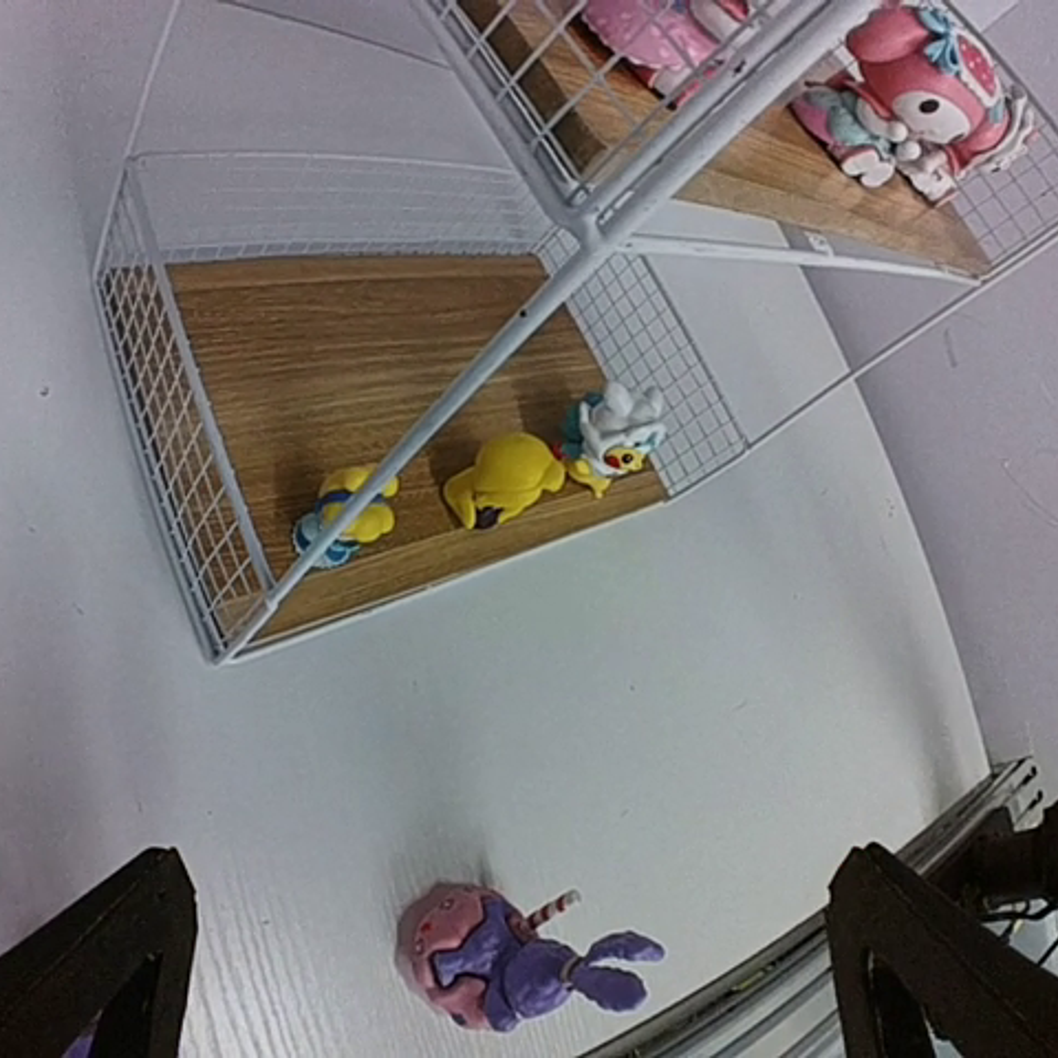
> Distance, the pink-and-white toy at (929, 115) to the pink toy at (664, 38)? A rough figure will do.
That's roughly 4 inches.
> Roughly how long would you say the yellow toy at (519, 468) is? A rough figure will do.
close to 2 inches
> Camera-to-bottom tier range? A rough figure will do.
Looks like 14 inches.
